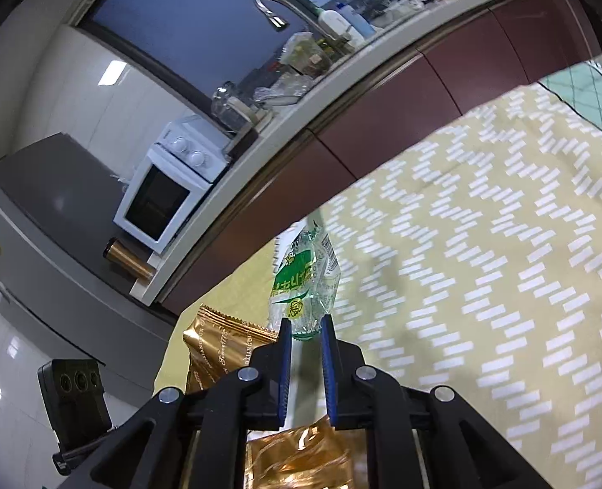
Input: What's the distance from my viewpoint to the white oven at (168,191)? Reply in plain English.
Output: Around 77.0 cm.
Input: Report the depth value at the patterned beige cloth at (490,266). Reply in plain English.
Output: 11.5 cm or so.
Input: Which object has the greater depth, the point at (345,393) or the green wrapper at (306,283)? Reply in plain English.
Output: The green wrapper at (306,283) is more distant.
